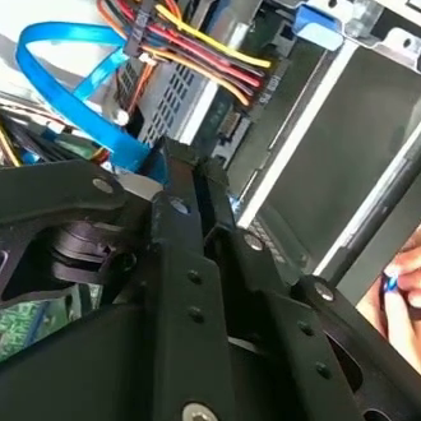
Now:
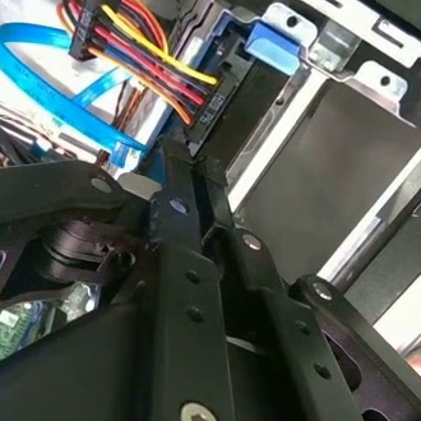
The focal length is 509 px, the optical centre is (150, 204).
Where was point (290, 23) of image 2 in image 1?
[331, 4]
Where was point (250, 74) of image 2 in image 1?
[293, 52]
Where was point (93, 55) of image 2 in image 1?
[146, 51]
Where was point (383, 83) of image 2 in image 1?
[405, 45]
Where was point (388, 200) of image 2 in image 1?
[413, 143]
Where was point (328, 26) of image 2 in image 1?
[357, 0]
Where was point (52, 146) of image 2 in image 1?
[66, 128]
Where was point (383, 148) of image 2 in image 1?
[387, 93]
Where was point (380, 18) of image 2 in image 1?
out of view
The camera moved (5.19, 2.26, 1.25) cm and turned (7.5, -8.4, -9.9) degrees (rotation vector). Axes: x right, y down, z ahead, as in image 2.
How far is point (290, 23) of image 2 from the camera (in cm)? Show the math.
In image 1: (331, 4)
Lens distortion: small
Corrected for the turn = (331, 4) rotated by (-7.5, 8.4, 9.9) degrees = (439, 107)
Parallax in x = 439 - 290 = 149 px
Pixels from centre = 439 - 150 = 289 px
Depth = (focal length * move right - pixels from centre * move ahead) / parallax = (509 * 5.19 - 289 * 1.25) / 149 = (2641.71 - 361.25) / 149 = 2280.46 / 149 = 15.3 cm
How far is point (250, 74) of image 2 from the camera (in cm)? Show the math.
In image 1: (293, 52)
Lens distortion: small
Corrected for the turn = (293, 52) rotated by (-7.5, 8.4, 9.9) degrees = (392, 149)
Parallax in x = 392 - 250 = 142 px
Pixels from centre = 392 - 150 = 242 px
Depth = (focal length * move right - pixels from centre * move ahead) / parallax = (509 * 5.19 - 242 * 1.25) / 142 = (2641.71 - 302.5) / 142 = 2339.21 / 142 = 16.5 cm
